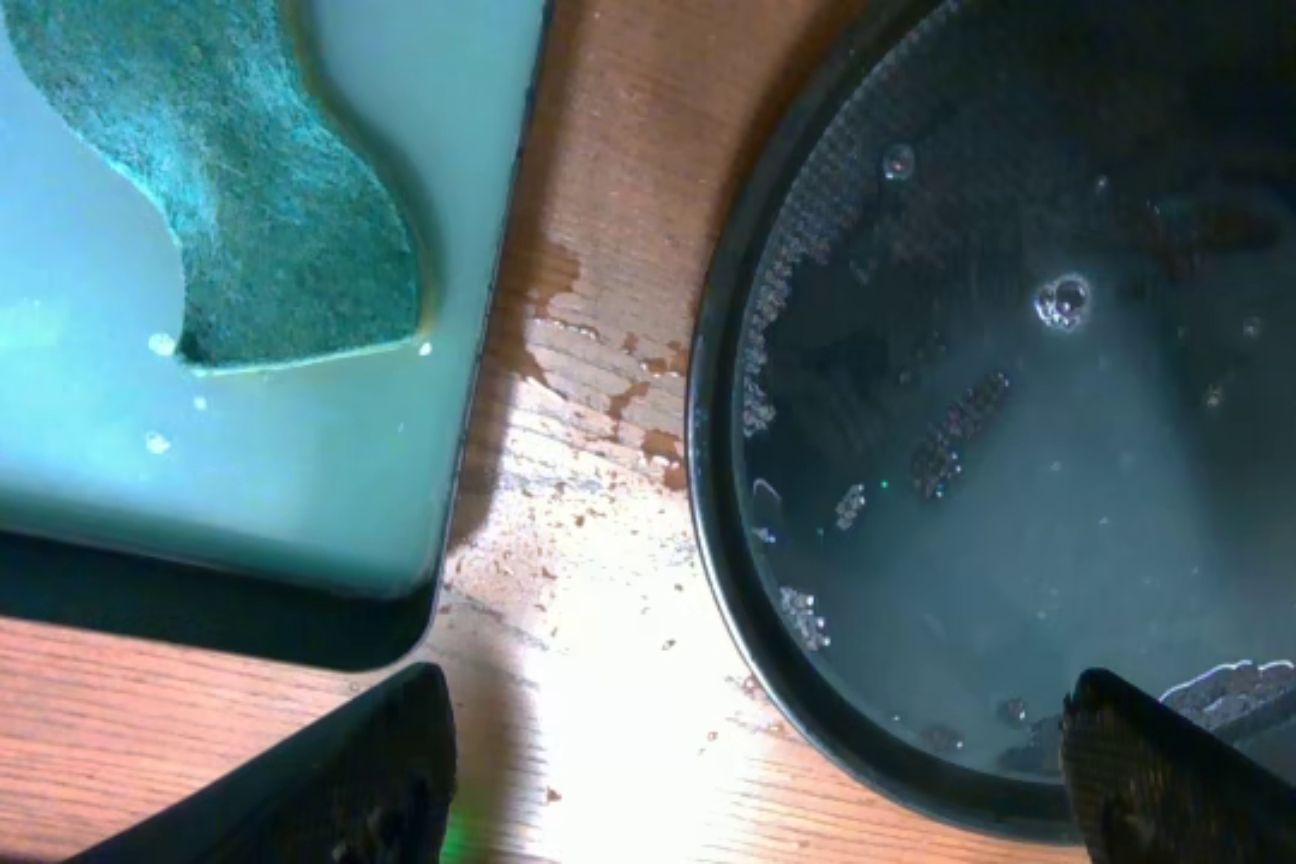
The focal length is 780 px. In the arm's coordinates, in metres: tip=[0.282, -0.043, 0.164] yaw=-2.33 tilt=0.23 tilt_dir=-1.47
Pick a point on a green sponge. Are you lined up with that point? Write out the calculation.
Green sponge: pixel (169, 75)
Where the gripper would land: (675, 388)
Gap right in the image ~ -0.128 m
Gap up in the image ~ 0.090 m
Image right, in the arm's axes = (cos(yaw), sin(yaw)) = (cos(-2.33), sin(-2.33)) = (-0.688, -0.725)
Image up, in the arm's axes = (-sin(yaw), cos(yaw)) = (0.725, -0.688)
Move = gap right * image right + gap up * image up = -0.128 * (-0.688, -0.725) + 0.090 * (0.725, -0.688) = (0.153, 0.031) m
Goal = tip + move = (0.282, -0.043) + (0.153, 0.031) = (0.435, -0.012) m
Length of the move = sqrt(0.153**2 + 0.031**2) = 0.156 m
Lined up (within 0.02 m)? 0.156 >= 0.02, so no
